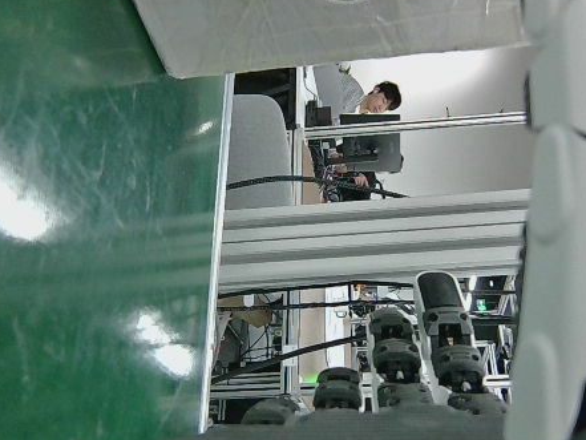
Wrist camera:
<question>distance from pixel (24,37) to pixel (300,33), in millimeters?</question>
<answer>approx. 113 mm</answer>
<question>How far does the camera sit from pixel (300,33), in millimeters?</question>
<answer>approx. 252 mm</answer>
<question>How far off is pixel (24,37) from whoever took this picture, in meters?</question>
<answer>approx. 0.170 m</answer>
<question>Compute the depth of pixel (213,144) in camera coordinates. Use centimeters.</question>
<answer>approx. 34.3 cm</answer>
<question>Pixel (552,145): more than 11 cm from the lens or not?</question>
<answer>no</answer>
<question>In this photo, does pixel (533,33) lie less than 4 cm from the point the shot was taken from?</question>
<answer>no</answer>
